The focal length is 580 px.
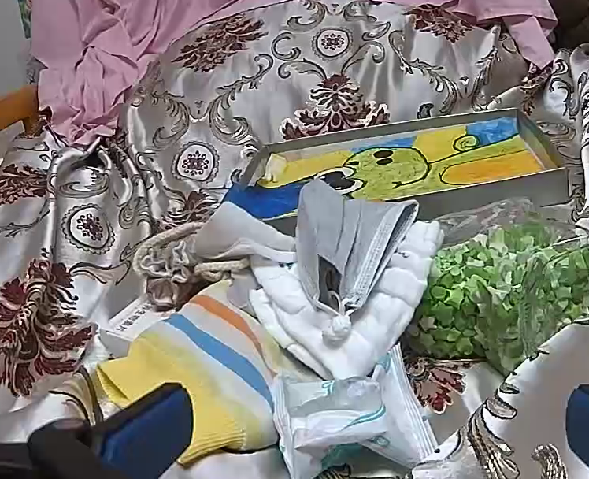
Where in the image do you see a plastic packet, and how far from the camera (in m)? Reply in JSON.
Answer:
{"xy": [342, 418], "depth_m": 0.286}

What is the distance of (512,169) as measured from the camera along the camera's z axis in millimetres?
627

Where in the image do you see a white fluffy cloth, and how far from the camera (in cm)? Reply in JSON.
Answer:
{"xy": [365, 300], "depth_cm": 35.9}

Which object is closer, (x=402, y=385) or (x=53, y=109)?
(x=402, y=385)

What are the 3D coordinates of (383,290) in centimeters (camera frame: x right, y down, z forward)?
(5.5, 3.1, 35.8)

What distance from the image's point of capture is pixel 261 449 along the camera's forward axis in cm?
30.0

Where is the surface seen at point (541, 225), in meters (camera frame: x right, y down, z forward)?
(0.183, -0.011, 0.409)

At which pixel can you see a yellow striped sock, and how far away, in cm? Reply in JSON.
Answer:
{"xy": [208, 371], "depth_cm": 32.8}

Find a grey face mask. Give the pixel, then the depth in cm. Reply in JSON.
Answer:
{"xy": [350, 229], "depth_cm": 37.0}

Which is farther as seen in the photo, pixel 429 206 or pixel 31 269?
pixel 429 206

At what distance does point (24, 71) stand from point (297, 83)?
3.063 ft

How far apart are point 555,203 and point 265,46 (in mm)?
548

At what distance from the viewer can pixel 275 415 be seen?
1.001ft

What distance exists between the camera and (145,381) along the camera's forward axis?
32.4 centimetres

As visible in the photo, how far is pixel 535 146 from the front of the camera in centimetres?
64.2

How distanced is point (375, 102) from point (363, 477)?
61.2 cm

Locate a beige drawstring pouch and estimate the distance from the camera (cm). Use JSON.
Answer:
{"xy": [168, 257], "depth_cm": 40.3}

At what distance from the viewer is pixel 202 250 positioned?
0.401 meters

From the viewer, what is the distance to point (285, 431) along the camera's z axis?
0.962 ft

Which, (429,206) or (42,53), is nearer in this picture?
(429,206)

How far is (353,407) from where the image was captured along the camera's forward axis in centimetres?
29.0

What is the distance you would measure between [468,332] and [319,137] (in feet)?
1.515
